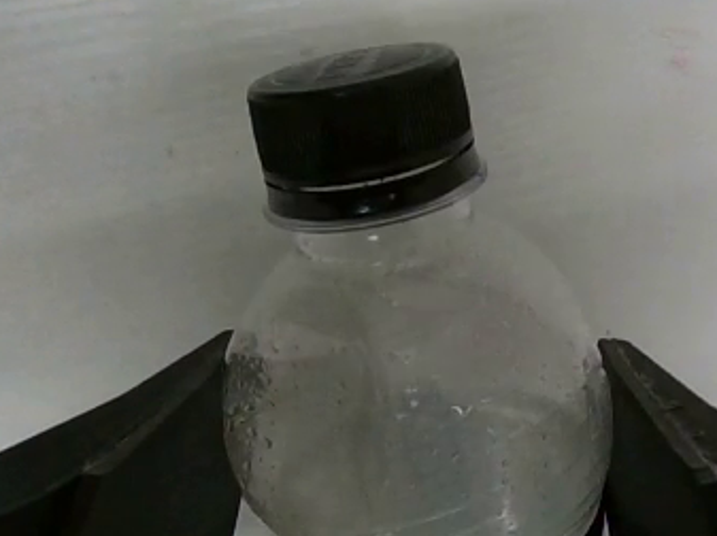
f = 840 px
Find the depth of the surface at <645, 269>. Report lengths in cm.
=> 17.8 cm
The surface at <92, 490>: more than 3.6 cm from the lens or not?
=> yes
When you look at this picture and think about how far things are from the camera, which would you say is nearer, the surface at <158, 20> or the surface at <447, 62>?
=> the surface at <447, 62>
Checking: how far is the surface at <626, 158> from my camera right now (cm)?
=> 16.7 cm
